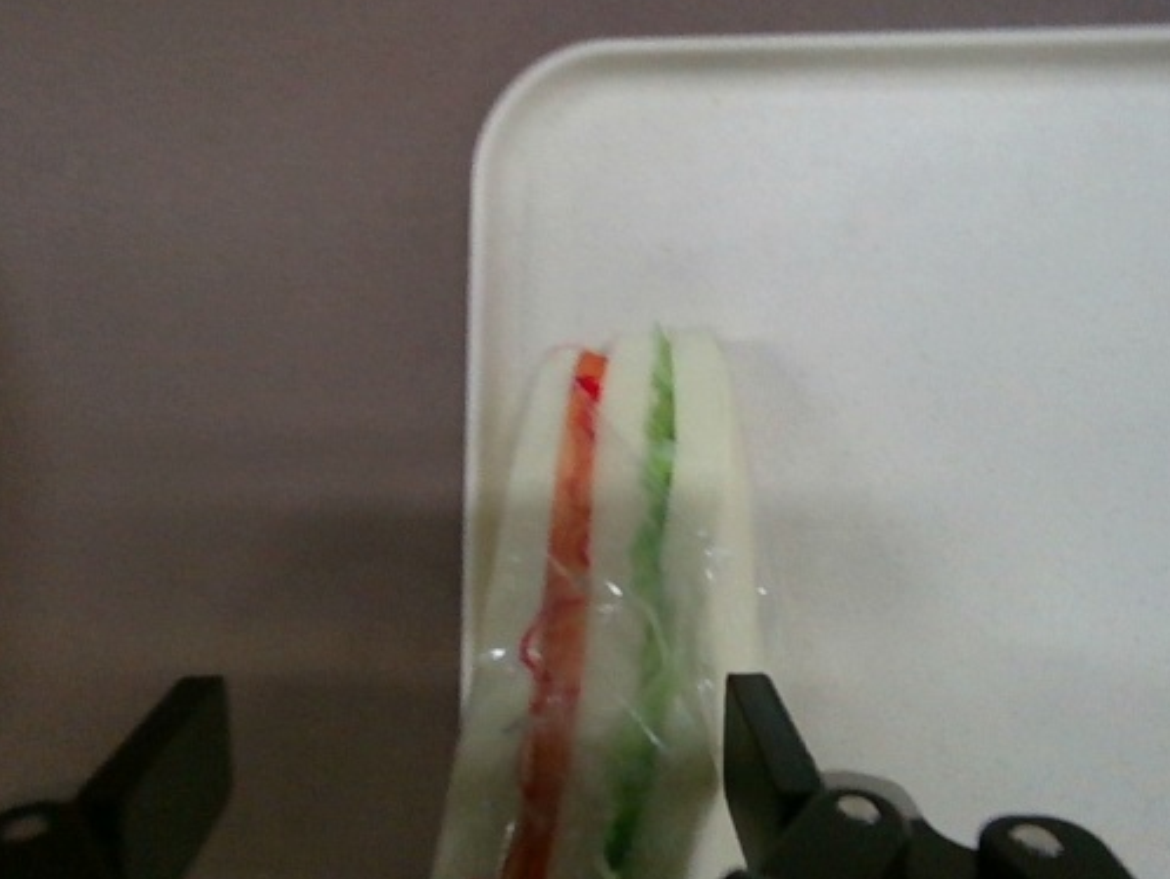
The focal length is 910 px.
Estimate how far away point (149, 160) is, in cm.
26.0
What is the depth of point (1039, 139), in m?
0.21
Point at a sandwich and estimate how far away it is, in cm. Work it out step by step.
Position in the image: (609, 581)
Opposite edges: (481, 619), (757, 666)
Apparent span = sqrt((757 - 481)^2 + (666 - 619)^2) = 280 px
Real span: about 5.8 cm
Distance = focal length * real span / apparent span = 910 * 5.8 / 280 = 18.9 cm
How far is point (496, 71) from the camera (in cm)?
23.9
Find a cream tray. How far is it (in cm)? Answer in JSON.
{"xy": [1009, 273], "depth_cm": 21.5}
